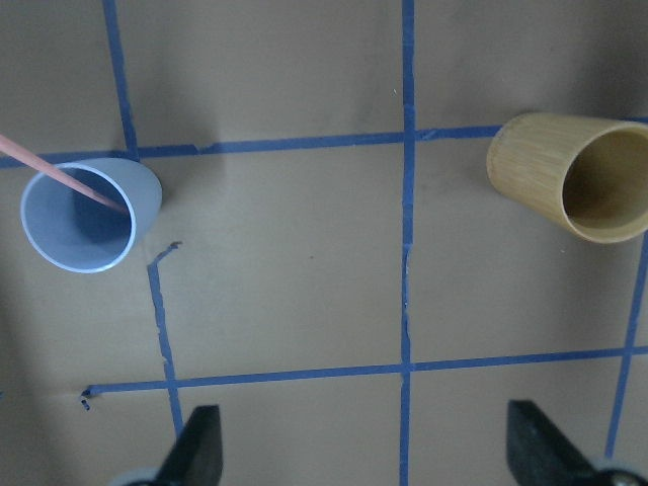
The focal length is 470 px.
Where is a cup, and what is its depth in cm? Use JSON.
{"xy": [81, 218], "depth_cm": 38.4}
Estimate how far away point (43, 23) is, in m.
0.382
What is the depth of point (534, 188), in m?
0.367
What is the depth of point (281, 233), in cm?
44.5
